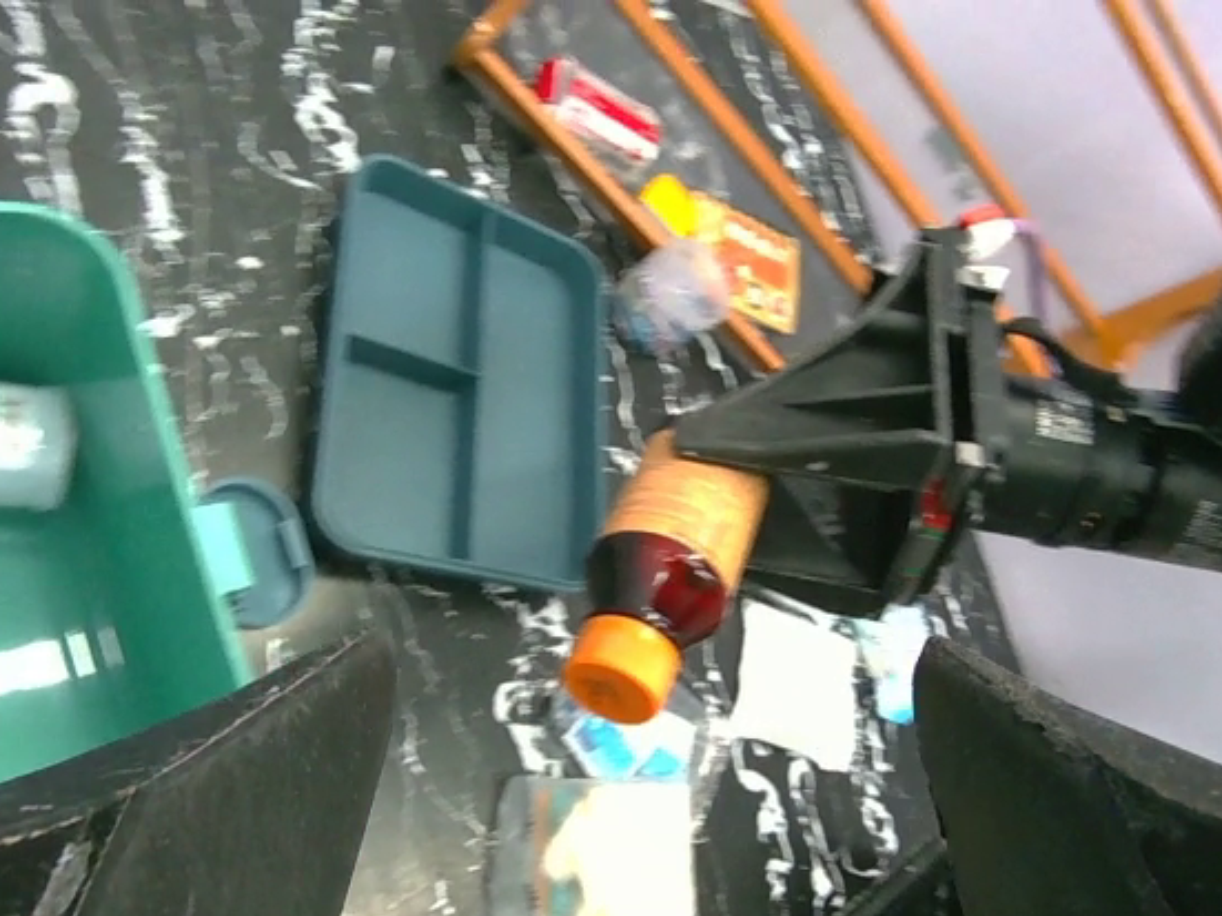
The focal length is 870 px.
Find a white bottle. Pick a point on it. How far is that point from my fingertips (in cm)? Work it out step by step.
Where the fingertips would meet: pixel (649, 649), depth ≈ 14.9 cm
White bottle: pixel (18, 426), depth ≈ 29.2 cm
Ahead = object depth − fingertip depth = 29.2 − 14.9 = 14.3 cm
Right of the fingertips ≈ -21.6 cm
Down from the fingertips ≈ -5.7 cm
Total distance = √(ahead² + right² + down²) = √(14.3² + (-21.6)² + (-5.7)²) = 26.5 cm
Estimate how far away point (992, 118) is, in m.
0.790
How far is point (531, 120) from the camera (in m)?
0.536
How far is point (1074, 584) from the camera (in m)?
0.811
